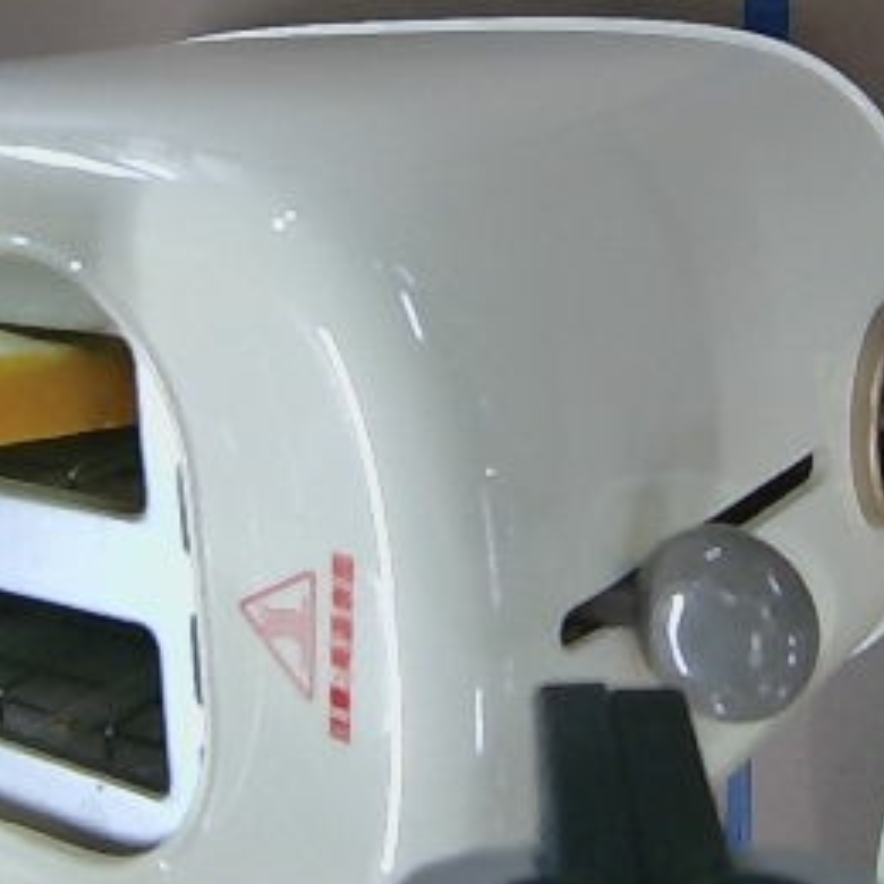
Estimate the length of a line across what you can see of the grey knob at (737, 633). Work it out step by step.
Real span ≈ 2.3 cm
Edge pixels: (655, 551), (797, 693)
Span in the image = √((797 − 655)² + (693 − 551)²) = 201 px
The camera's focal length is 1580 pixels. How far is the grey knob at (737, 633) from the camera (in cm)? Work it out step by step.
Distance from the camera = focal length × real span / span in the image = 1580 × 2.3 / 201 = 18.1 cm
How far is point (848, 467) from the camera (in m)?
0.26
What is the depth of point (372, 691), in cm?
19.2
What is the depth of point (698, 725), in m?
0.20
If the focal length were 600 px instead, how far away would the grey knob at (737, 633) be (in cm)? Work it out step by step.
Distance from the camera = focal length × real span / span in the image = 600 × 2.3 / 201 = 6.9 cm
